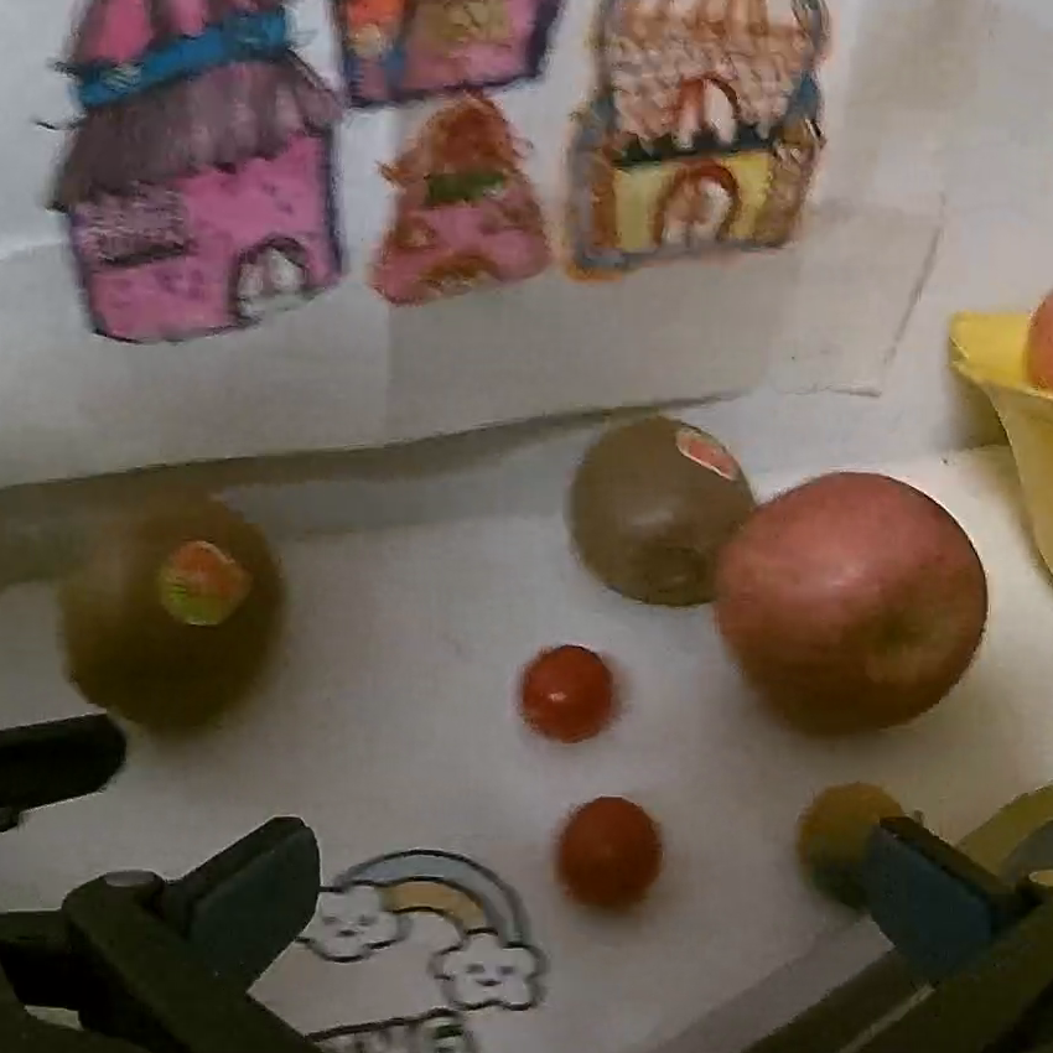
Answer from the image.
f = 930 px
Which is shorter in length in real life, the red apple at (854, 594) or the cherry tomato at (565, 689)?
Answer: the cherry tomato
The red apple doesn't move. Which way, right or left, does the cherry tomato at (565, 689) need to travel in the image to reach it?
Answer: right
To get to the red apple, must the brown kiwi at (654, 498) move right or left in the picture?
Answer: right
in the photo, does the cherry tomato at (565, 689) have to go down or up to get to the brown kiwi?
Answer: up
